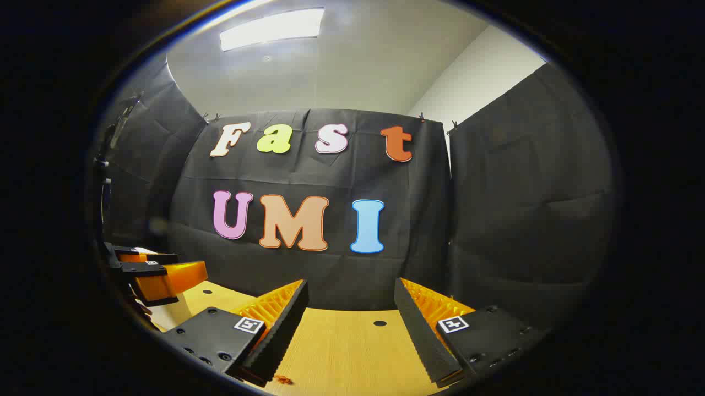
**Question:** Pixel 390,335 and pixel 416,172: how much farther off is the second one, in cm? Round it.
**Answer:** 38

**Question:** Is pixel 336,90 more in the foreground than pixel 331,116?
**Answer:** no

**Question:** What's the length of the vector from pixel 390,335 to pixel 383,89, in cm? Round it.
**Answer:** 263

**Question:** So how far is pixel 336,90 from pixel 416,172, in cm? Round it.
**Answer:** 188

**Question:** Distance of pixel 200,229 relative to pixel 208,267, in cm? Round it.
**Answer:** 29

